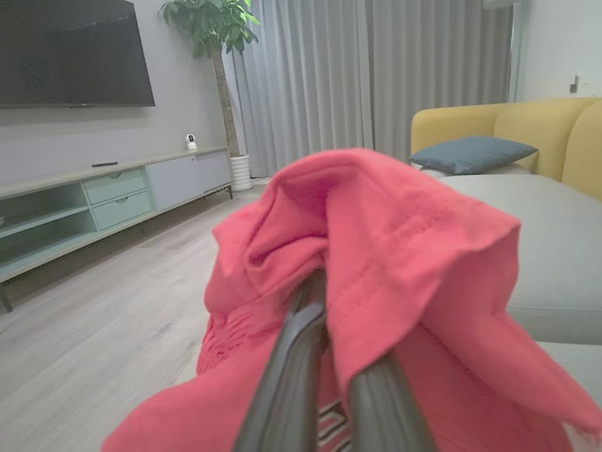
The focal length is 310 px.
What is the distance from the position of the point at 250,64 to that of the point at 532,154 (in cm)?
328.2

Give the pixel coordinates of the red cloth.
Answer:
(411,251)

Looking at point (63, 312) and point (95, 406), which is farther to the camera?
point (63, 312)

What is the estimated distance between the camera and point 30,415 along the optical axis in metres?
0.836

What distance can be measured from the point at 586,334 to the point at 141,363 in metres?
1.149

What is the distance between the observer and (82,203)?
177.4cm

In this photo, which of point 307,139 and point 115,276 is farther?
point 307,139

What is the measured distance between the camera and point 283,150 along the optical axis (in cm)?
399.3

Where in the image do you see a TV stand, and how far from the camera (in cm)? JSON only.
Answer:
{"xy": [73, 201], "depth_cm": 178.5}

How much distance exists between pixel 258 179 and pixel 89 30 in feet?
7.193

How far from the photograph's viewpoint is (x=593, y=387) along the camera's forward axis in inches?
11.00

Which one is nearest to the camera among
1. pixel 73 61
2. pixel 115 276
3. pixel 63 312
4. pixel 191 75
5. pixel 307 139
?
pixel 63 312

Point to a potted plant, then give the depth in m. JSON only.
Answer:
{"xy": [210, 25], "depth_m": 2.912}

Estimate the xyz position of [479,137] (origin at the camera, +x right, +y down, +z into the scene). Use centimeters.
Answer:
(101.6, -50.6, 167.0)

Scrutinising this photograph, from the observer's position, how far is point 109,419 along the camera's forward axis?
0.795m

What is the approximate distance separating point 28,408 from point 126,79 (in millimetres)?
2190

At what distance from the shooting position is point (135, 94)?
239.0 cm

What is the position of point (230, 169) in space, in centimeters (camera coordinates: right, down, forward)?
(-68.5, -54.9, 311.3)

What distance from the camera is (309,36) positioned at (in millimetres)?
3474

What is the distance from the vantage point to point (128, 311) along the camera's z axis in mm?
1305
